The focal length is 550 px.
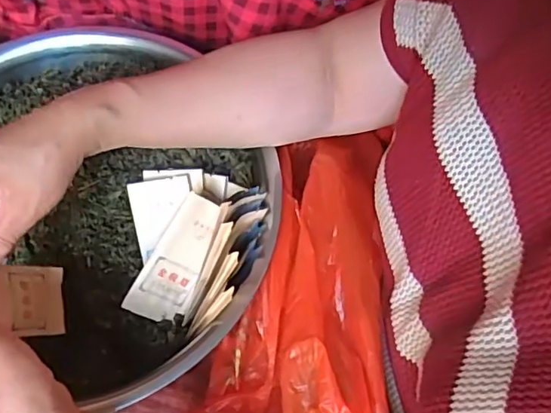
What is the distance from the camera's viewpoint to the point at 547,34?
27.5cm

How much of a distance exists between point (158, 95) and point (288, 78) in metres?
0.098

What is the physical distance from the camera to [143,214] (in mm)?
464

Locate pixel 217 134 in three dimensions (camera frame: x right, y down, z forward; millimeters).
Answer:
(-45, -54, 416)

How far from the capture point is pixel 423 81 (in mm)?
344

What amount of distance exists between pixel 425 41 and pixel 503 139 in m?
0.087

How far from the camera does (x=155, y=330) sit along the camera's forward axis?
0.444 m

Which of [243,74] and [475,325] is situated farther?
[243,74]

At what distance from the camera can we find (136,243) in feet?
1.532

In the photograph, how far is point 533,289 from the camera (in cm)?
26.5

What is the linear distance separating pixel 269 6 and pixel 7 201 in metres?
0.248

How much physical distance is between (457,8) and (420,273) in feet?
0.514

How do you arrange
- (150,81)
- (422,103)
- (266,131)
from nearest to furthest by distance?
(422,103), (150,81), (266,131)

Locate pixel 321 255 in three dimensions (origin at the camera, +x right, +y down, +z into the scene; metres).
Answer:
(0.034, 0.037, 0.406)

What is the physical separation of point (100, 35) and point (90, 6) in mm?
44

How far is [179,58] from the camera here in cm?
50.2

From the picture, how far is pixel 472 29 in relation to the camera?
30.2 cm

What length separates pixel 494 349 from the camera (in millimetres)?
275

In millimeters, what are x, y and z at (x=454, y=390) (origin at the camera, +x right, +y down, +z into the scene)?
(89, 93, 275)

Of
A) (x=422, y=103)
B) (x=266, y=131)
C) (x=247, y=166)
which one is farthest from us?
(x=247, y=166)

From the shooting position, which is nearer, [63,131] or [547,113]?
[547,113]

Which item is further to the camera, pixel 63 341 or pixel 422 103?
pixel 63 341

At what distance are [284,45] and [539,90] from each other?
0.197 meters
